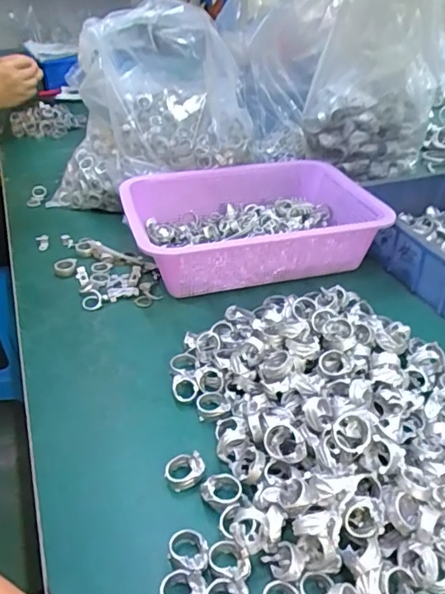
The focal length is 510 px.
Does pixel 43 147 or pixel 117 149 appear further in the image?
pixel 43 147

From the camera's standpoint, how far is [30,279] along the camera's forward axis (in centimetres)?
60.9

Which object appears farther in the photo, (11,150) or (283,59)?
(11,150)

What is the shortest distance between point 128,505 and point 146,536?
0.03 metres

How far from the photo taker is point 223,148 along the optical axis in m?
0.71

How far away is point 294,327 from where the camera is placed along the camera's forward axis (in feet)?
1.47

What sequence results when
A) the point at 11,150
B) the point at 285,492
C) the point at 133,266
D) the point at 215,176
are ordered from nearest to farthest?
the point at 285,492 → the point at 133,266 → the point at 215,176 → the point at 11,150

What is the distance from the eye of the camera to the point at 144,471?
39.1 centimetres

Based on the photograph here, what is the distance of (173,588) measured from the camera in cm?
31.7

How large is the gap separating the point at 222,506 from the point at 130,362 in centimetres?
18.9

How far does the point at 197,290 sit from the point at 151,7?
0.39 metres

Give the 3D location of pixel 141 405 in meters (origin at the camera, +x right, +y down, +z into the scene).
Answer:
(-0.073, 0.097, 0.452)

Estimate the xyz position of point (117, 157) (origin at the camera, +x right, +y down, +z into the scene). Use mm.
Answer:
(-155, -206, 750)

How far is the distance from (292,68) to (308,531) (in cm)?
87.2

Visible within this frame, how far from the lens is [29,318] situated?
55.4cm

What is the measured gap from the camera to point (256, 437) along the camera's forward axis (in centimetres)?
38.5

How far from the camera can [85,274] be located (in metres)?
0.62

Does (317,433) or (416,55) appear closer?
(317,433)

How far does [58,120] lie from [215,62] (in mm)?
466

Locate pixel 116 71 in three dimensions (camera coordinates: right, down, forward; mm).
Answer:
(-168, -356, 807)

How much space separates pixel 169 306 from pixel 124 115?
0.35 metres

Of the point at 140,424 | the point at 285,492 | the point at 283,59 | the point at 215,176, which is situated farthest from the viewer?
the point at 283,59

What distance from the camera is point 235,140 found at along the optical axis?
745 millimetres
